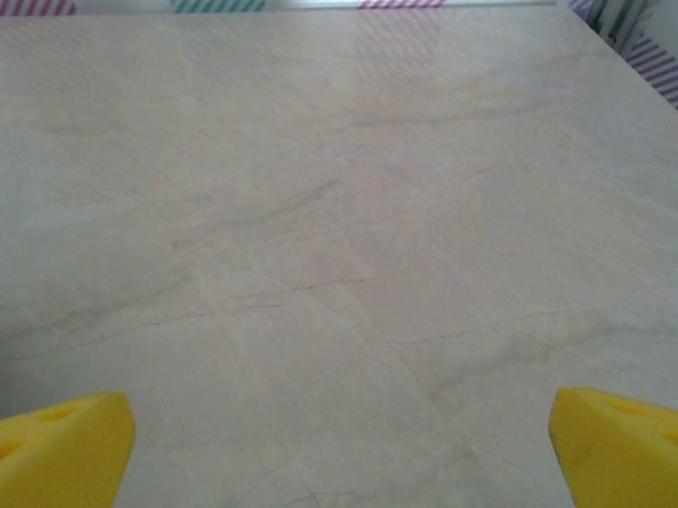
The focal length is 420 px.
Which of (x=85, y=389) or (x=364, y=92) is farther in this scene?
(x=364, y=92)

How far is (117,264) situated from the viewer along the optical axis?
19.8 cm

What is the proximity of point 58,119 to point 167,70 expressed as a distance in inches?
3.39

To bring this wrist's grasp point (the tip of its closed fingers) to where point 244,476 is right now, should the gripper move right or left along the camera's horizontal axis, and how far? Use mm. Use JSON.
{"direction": "left", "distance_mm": 32}

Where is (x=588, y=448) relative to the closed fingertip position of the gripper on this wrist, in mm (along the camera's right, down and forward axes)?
(48, 3, -12)

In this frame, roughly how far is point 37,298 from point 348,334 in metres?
0.140

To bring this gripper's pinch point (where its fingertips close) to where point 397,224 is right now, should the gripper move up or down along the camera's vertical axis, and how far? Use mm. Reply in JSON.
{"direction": "up", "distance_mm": 51}

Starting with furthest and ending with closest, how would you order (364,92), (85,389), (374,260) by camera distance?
(364,92) → (374,260) → (85,389)

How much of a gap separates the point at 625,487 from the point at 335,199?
178mm

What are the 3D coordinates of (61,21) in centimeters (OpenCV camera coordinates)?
(-24.3, -20.9, 36.9)

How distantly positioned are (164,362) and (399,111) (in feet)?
0.702

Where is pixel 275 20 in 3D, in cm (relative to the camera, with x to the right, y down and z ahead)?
(-5.3, -21.3, 37.4)

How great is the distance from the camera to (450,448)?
5.77 inches

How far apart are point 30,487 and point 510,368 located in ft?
0.509

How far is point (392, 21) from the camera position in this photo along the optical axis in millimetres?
374

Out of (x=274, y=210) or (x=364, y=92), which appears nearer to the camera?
(x=274, y=210)

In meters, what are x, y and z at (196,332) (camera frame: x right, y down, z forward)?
(-0.058, 0.033, 0.175)

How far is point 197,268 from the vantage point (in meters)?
0.197

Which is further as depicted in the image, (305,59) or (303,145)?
(305,59)

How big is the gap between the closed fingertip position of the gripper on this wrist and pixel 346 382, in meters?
0.070

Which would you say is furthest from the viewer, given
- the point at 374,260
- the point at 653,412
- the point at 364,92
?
the point at 364,92

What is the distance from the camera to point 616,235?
21.1 cm

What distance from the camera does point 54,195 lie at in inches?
8.97

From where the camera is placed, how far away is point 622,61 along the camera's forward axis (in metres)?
0.330

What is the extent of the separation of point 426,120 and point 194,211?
161mm

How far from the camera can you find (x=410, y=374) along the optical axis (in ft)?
0.537

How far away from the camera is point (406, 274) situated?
195mm
